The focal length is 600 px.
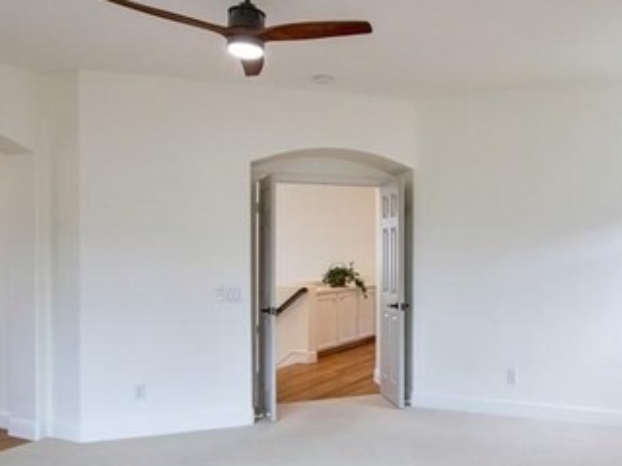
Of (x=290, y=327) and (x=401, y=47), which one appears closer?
(x=401, y=47)

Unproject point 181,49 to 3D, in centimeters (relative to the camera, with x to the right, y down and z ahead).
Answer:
(-83, -124, 432)

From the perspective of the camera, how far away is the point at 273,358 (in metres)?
5.25

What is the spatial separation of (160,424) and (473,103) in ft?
12.2

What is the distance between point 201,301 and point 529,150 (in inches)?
119

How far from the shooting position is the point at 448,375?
5.29 m

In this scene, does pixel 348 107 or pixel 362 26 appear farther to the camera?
pixel 348 107

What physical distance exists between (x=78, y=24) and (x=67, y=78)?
3.79 feet

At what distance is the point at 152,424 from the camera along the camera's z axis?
5005 millimetres

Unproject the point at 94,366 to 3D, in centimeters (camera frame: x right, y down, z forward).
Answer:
(-159, 102, 494)

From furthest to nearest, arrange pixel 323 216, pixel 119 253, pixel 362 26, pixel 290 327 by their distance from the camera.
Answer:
pixel 323 216 > pixel 290 327 > pixel 119 253 > pixel 362 26

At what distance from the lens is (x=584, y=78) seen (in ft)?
14.7

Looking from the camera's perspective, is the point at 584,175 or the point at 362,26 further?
the point at 584,175

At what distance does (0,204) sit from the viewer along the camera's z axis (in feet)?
17.7

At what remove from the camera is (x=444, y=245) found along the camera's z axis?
5.33 m

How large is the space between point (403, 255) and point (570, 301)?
1.60 m

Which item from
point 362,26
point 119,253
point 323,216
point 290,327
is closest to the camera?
point 362,26

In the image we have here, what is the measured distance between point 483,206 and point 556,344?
1355mm

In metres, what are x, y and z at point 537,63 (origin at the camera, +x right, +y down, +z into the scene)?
(1.67, -1.26, 4.20)

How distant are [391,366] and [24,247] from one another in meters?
3.24

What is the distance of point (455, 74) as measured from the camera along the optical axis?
15.0ft

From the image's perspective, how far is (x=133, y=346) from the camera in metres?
5.00

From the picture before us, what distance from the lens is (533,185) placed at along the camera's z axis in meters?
4.86
